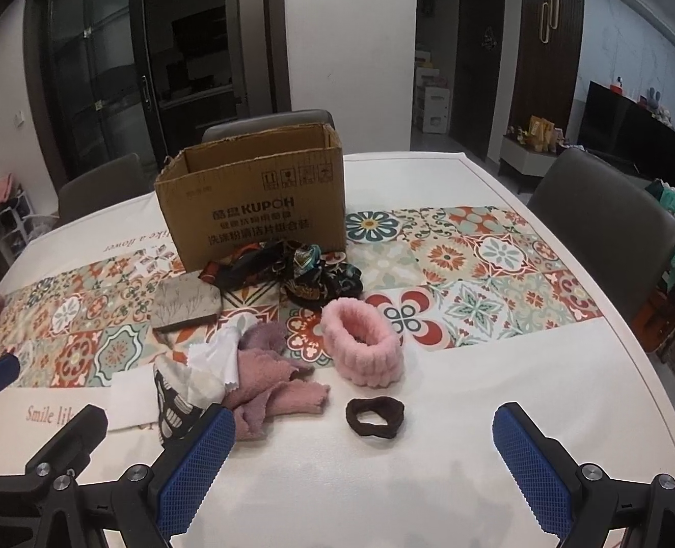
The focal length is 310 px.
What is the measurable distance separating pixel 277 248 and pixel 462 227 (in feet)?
0.992

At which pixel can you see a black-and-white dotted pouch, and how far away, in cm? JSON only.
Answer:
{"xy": [171, 411], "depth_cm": 20.5}

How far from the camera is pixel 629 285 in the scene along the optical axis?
0.376 m

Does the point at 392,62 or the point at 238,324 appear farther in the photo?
the point at 392,62

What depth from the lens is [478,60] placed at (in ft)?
7.760

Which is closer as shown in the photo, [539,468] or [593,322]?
[539,468]

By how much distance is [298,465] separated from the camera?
0.730 feet

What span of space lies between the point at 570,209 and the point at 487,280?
35.9cm

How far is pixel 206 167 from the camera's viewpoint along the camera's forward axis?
450 millimetres

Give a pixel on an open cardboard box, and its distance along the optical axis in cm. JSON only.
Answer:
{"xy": [252, 201], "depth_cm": 35.9}

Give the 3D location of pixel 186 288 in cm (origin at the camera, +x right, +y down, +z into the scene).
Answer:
(-19.4, 1.3, 36.9)

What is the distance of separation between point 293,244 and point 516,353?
0.265 metres

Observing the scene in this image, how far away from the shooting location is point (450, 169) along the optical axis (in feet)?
2.174

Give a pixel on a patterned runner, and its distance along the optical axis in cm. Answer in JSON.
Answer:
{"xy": [487, 273], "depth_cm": 38.3}

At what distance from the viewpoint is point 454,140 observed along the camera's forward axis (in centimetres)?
321.9

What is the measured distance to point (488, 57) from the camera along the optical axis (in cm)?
217.5

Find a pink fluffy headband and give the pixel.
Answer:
(361,343)

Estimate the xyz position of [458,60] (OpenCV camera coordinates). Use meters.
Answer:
(1.250, -2.445, 2.725)

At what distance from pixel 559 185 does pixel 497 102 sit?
2.337 m

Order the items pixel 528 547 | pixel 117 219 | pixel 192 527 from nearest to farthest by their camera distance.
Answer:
pixel 528 547 < pixel 192 527 < pixel 117 219

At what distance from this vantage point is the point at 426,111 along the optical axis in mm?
3181

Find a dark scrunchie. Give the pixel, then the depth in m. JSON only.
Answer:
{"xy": [374, 417], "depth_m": 0.251}
